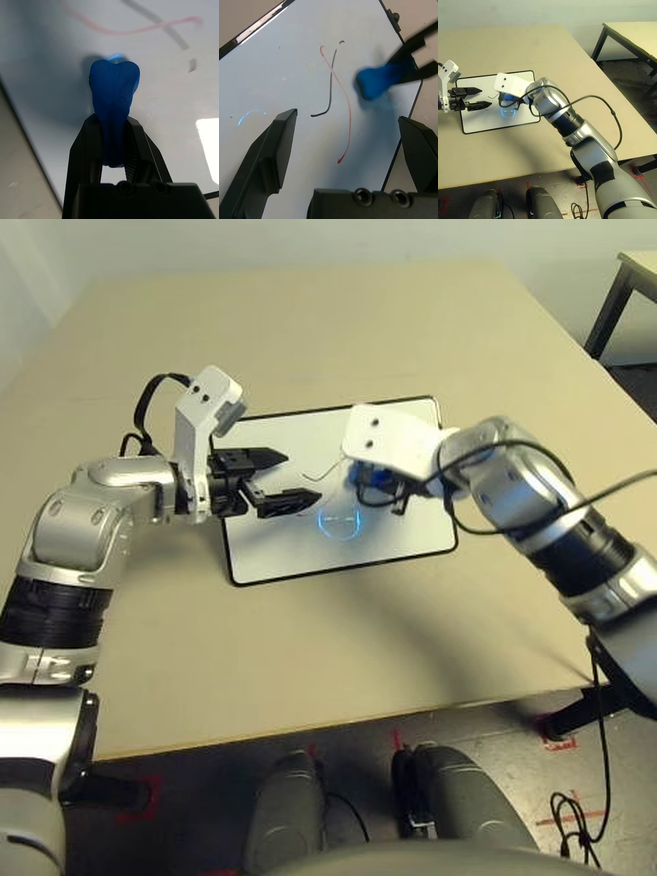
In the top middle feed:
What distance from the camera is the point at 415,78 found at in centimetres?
20.5

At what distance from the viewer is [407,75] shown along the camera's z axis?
0.212 metres

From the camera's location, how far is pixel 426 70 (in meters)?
0.195

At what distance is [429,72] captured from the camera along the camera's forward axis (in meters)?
0.193
